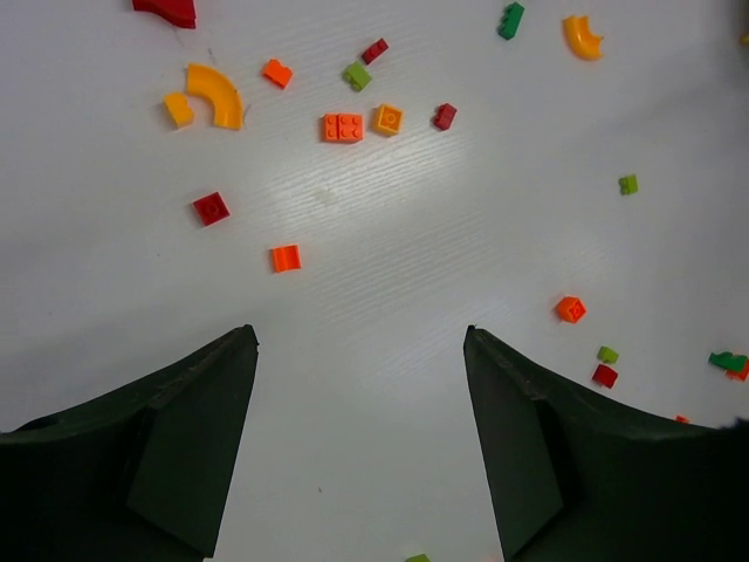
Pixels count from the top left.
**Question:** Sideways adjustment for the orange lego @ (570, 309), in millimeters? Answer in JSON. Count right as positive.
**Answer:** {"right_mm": 167}

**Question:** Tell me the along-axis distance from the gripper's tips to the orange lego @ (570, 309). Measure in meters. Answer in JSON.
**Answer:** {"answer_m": 0.144}

